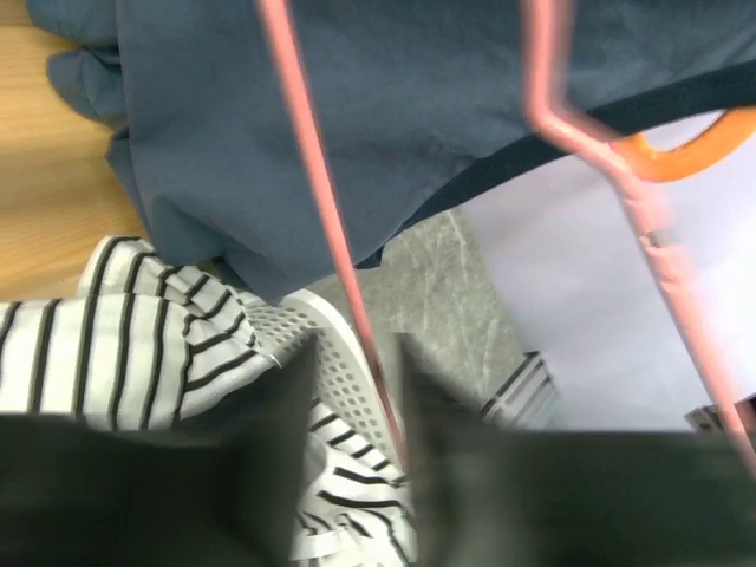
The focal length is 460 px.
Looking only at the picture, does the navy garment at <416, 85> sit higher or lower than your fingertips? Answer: higher
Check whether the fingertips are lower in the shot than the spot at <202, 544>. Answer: no
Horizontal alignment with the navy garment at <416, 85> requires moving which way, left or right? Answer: right
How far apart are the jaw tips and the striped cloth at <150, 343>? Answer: 16.8 cm
